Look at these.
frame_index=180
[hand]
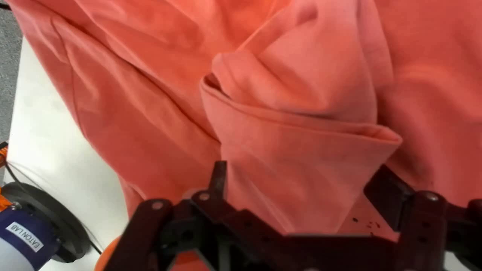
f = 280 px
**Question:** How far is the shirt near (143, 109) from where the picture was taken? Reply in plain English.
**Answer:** Around 228 mm.

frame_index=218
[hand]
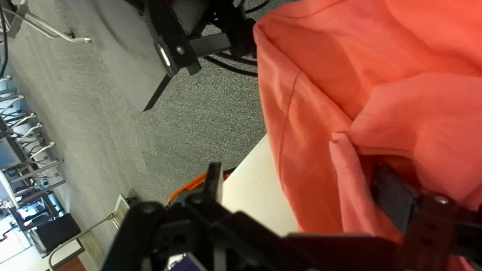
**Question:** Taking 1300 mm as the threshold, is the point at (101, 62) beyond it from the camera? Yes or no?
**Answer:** yes

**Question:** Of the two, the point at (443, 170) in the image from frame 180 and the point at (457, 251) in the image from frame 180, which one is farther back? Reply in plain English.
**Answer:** The point at (443, 170) in the image from frame 180 is more distant.

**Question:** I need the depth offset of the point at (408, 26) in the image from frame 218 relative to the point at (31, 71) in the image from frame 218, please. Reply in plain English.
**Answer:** Estimated -3459 mm.

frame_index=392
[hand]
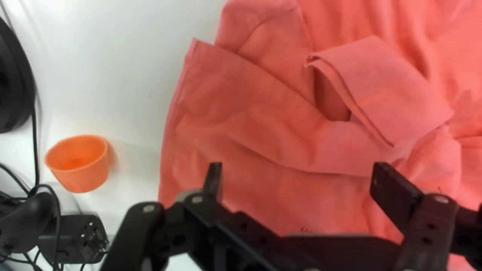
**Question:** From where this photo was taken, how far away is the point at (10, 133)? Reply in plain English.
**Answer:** I'd say 345 mm.

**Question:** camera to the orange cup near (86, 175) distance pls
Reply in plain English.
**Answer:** Close to 283 mm.

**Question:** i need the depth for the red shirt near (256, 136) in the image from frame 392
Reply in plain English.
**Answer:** Maybe 237 mm.

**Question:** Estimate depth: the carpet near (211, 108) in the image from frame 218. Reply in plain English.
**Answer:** Its depth is about 1522 mm.

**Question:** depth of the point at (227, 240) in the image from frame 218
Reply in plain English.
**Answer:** Somewhere near 89 mm.

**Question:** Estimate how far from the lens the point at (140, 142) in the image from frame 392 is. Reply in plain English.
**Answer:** Estimated at 307 mm.

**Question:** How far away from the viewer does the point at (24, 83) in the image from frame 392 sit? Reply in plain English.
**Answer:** 299 mm, roughly.

